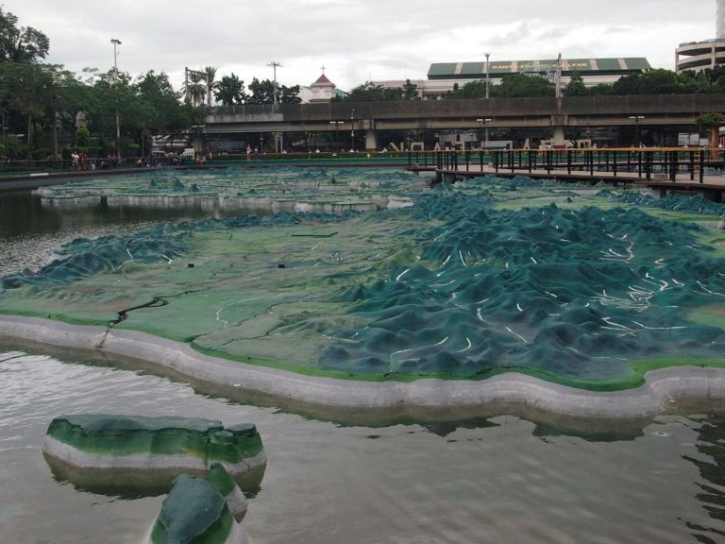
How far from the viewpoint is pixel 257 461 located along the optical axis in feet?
22.3

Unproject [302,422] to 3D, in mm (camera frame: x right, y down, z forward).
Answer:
(-553, 1390, 7713)

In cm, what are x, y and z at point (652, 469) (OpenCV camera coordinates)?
(227, 155, 647)

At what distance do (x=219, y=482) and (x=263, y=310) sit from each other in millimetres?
5235

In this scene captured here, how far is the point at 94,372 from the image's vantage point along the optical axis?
31.4 ft

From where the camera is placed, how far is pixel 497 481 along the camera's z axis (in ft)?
21.0

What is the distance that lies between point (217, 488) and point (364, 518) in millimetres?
1082

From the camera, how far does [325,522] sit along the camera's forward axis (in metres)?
5.84

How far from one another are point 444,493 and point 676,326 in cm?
437

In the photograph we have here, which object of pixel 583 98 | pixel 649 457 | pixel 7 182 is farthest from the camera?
pixel 583 98

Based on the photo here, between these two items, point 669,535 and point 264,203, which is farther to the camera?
point 264,203

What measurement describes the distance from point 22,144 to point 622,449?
62.2 meters

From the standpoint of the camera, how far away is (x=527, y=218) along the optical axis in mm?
16698

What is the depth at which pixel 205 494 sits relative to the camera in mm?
5445

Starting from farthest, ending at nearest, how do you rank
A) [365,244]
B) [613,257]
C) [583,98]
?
[583,98]
[365,244]
[613,257]

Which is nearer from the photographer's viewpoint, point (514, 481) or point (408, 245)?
point (514, 481)

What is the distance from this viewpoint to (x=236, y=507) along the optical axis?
6048 mm

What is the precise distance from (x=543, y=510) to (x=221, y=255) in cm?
1168

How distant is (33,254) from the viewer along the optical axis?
1988 centimetres

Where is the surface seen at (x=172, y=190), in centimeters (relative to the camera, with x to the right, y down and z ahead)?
(-933, -401, 4112)

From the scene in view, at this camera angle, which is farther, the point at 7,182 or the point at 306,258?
the point at 7,182

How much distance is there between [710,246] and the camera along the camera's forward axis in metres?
15.1

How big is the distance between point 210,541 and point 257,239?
14.2 metres
